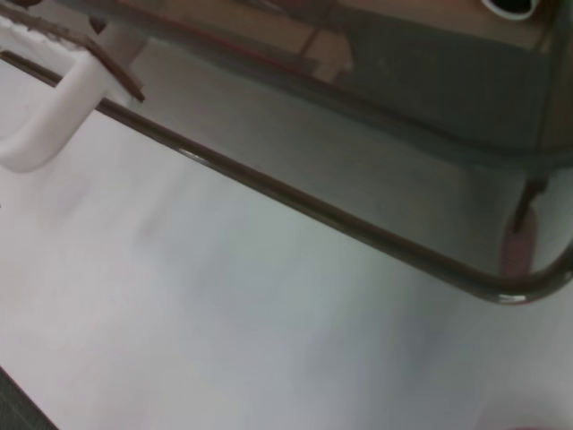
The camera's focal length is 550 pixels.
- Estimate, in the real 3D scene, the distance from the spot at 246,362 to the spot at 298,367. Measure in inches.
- I get 1.4 inches.
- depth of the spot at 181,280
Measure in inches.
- Looks like 15.3 inches.
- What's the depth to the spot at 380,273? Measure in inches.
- About 13.6 inches from the camera.
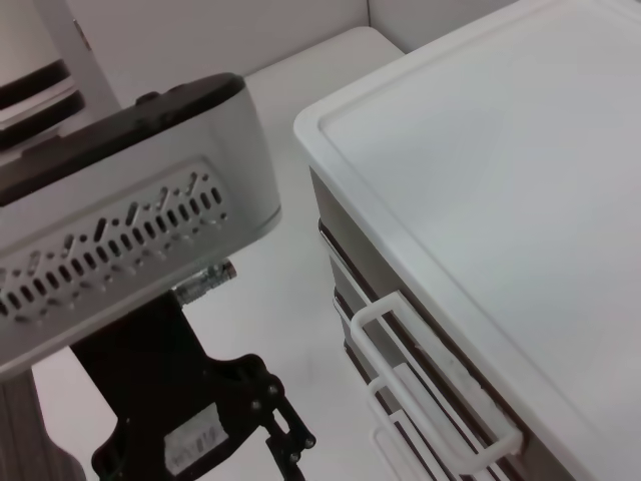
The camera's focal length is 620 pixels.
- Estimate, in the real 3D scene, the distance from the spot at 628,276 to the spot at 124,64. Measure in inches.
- I get 25.8 inches.
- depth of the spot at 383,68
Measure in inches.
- Looks like 15.2 inches.
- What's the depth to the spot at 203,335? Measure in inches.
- About 24.1 inches from the camera.
